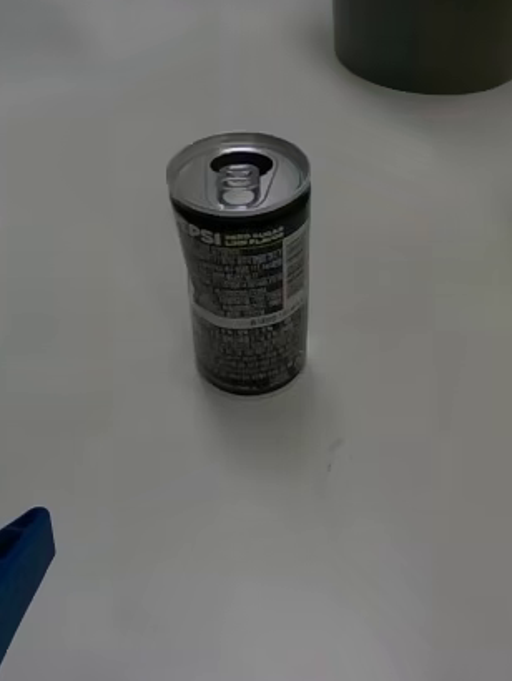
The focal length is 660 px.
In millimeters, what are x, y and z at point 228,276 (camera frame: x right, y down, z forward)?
(-10, -23, 238)

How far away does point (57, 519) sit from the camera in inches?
9.90

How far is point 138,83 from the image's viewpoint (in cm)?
49.5

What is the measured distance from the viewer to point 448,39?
0.448 metres

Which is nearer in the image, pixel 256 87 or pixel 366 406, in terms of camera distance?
pixel 366 406

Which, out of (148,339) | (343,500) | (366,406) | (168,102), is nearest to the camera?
(343,500)

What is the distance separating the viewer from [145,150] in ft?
1.412

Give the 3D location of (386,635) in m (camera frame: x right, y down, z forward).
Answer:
(0.044, 0.100, 0.220)

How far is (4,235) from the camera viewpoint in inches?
14.62

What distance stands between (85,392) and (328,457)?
111 millimetres

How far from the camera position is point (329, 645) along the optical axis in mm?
218

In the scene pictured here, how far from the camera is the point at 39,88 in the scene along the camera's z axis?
489mm

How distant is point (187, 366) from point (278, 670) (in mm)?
138

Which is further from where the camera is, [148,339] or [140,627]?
[148,339]

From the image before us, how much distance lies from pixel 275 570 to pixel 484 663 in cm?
7.7

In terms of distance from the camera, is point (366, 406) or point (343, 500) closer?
point (343, 500)

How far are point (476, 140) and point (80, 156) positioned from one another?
0.264 metres

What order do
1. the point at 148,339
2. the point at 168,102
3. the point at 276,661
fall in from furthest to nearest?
the point at 168,102
the point at 148,339
the point at 276,661

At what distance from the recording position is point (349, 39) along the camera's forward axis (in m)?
0.493

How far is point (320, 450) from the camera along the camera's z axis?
271 millimetres

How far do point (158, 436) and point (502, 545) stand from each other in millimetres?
143

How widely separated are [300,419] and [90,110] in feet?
0.991

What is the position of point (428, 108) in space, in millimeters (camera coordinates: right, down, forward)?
(126, -169, 468)
